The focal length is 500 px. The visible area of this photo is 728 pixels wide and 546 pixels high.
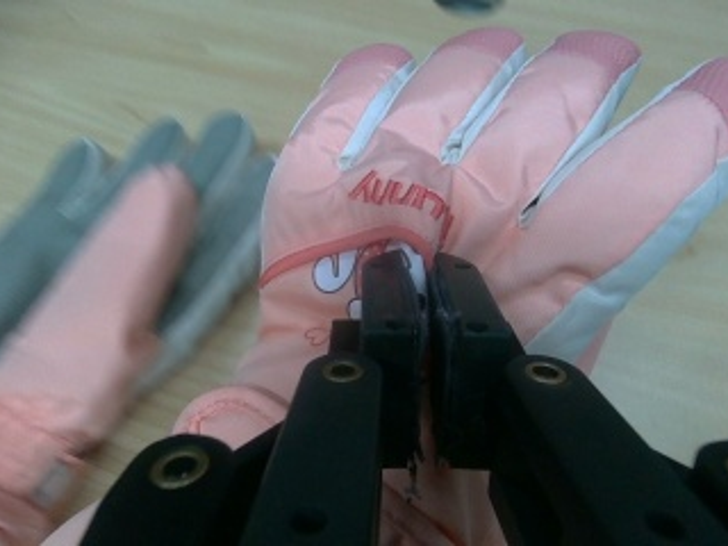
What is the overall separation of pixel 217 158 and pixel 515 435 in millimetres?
189

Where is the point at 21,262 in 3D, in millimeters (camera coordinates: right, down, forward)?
(-128, -4, 185)

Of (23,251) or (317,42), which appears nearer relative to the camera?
(23,251)

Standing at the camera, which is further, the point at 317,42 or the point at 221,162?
the point at 317,42

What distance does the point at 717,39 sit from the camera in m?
0.301

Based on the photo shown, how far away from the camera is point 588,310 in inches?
4.52

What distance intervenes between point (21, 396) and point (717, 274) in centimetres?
28.1

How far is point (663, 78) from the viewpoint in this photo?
0.932 ft

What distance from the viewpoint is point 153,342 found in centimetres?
17.6

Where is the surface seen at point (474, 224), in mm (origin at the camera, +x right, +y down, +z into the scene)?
(30, -13, 134)

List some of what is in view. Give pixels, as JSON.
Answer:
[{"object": "pink glove", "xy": [519, 171]}]

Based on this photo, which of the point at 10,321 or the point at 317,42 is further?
the point at 317,42

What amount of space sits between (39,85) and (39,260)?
0.158m

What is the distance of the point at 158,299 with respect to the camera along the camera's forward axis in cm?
17.6

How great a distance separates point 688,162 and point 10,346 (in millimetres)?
203

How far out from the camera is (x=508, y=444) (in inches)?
2.81

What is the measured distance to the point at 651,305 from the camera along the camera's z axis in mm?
215

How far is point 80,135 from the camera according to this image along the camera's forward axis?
26.6 cm
